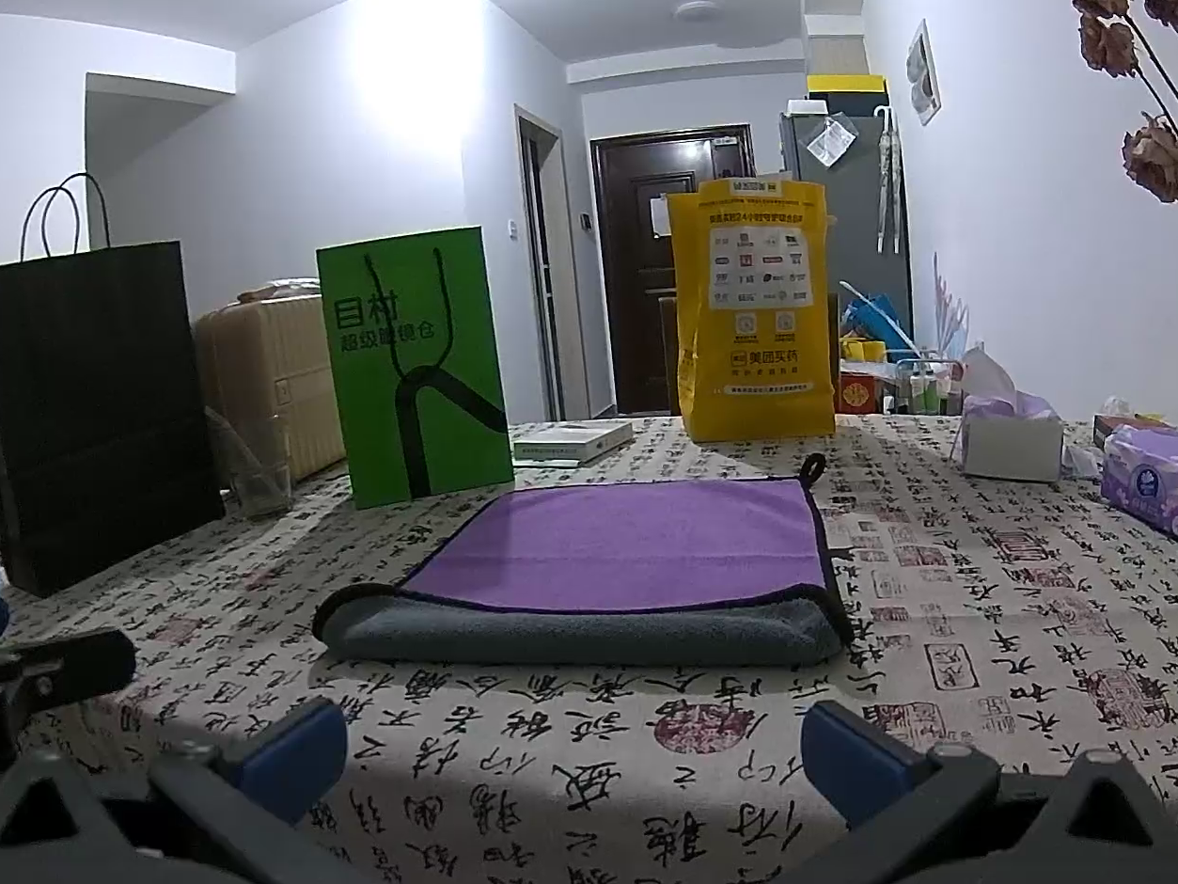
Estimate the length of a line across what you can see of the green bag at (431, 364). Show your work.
True size ~ 16.2 cm
Endpoints: (334, 378), (495, 355)
Size in the image = sqrt((495 - 334)**2 + (378 - 355)**2) = 163 px
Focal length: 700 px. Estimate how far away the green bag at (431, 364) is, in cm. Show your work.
Distance from the camera = focal length * true size / size in the image = 700 * 16.2 / 163 = 69.6 cm
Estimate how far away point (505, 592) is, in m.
0.440
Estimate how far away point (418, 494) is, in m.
0.695
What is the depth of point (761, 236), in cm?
69.0
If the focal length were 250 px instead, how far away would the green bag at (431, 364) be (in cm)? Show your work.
Distance from the camera = focal length * true size / size in the image = 250 * 16.2 / 163 = 24.8 cm
